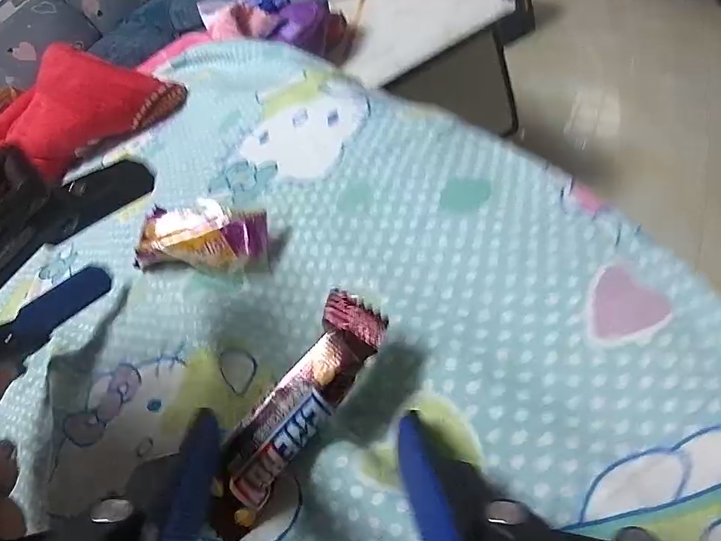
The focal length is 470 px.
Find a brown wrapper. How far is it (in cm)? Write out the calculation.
Pixel: (294, 417)
Edge pixels: (263, 401), (314, 436)
Size in pixels = sqrt((314 - 263)^2 + (436 - 401)^2) = 62 px
Actual size: about 1.7 cm
Depth = focal length * actual size / size in pixels = 470 * 1.7 / 62 = 12.9 cm
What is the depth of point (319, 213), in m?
0.194
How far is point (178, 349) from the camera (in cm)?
18.7
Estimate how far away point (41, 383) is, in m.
0.223
